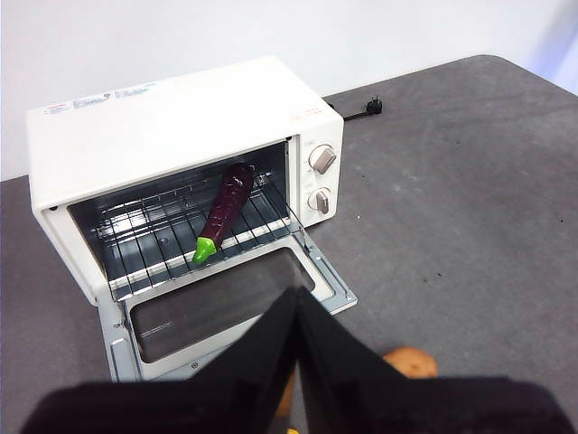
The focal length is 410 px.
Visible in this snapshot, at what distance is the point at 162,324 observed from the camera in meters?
0.544

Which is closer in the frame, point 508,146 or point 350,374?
point 350,374

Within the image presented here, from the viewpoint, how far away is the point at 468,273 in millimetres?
594

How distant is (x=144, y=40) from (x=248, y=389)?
2.527 feet

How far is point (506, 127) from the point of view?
2.804ft

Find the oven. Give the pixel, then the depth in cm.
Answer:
(172, 108), 53.0 cm

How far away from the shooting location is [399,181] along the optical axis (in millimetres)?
742

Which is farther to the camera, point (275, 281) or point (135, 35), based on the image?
point (135, 35)

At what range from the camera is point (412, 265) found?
1.990ft

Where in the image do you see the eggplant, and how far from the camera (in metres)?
(224, 212), 0.528 metres

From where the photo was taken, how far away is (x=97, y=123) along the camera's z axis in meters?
0.508

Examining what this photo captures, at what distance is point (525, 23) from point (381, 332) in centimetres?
102.5

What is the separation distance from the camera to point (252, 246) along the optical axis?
59.0cm

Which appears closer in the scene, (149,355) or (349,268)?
(149,355)

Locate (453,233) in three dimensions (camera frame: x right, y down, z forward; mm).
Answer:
(249, 26, 650)

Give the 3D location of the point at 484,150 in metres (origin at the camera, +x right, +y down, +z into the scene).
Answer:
(0.367, -0.131, 0.802)

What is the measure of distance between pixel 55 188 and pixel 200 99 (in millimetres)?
214

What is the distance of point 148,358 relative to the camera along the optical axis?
0.510m

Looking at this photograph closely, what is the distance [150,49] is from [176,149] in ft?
1.192
